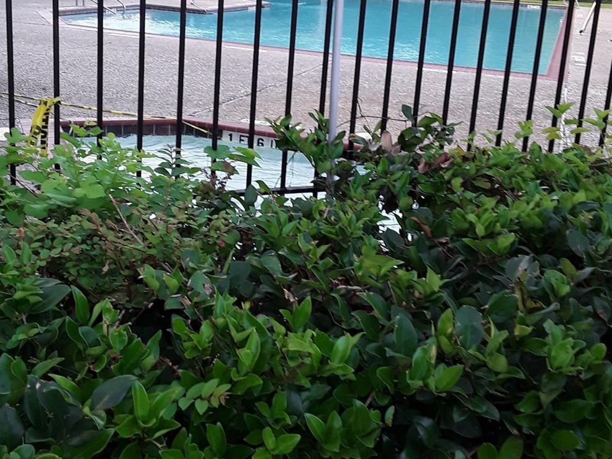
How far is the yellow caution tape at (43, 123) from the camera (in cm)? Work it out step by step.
Opposite edges: (55, 98), (42, 155)
Real span ≈ 16.2 cm
Span in the image = √((55 − 42)² + (155 − 98)²) = 58 px
Focal length ≈ 770 px
Distance = focal length × real span ÷ span in the image = 770 × 16.2 ÷ 58 = 215.1 cm
